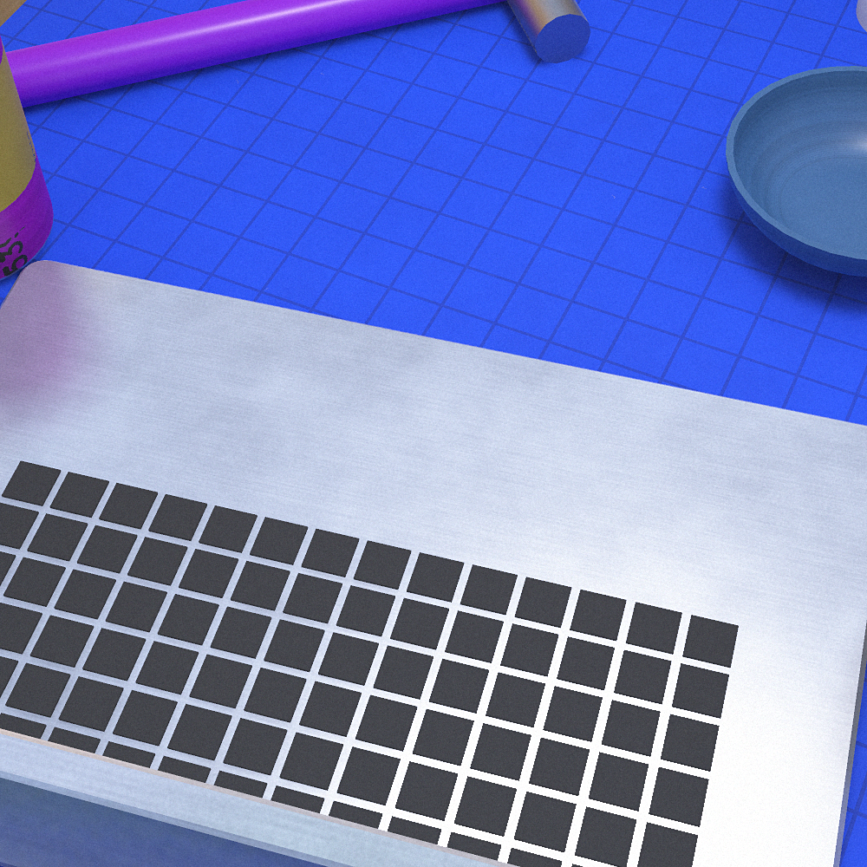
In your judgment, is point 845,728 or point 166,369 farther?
point 166,369

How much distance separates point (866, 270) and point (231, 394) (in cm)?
24.8

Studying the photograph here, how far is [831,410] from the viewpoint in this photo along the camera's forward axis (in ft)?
1.913

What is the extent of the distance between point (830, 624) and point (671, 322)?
151mm

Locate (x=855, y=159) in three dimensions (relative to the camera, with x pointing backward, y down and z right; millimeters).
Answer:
(-660, -117, 181)

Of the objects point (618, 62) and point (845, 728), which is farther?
point (618, 62)

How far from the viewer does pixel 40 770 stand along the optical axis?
26.5 centimetres

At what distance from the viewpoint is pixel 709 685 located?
500 mm

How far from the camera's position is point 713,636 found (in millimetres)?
511

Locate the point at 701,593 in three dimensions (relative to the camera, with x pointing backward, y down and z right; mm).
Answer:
(-522, 54, 91)

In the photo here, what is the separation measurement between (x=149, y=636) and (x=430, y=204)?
236 millimetres

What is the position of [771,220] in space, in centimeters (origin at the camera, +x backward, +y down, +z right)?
(-60.0, -8.3, 13.2)

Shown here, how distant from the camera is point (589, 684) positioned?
0.501 m

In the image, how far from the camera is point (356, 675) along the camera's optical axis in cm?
50.5

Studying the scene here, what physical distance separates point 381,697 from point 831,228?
283 mm

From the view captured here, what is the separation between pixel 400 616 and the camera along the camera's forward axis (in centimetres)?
51.9

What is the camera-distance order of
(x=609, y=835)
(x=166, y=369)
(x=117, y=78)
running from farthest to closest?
(x=117, y=78), (x=166, y=369), (x=609, y=835)

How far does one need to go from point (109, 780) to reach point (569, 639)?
26.8 centimetres

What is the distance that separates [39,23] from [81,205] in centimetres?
13.0

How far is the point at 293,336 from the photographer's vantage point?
59.6 centimetres

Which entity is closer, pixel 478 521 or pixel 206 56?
pixel 478 521

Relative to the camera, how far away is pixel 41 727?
1.630 ft

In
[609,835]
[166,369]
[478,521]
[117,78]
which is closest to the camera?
[609,835]
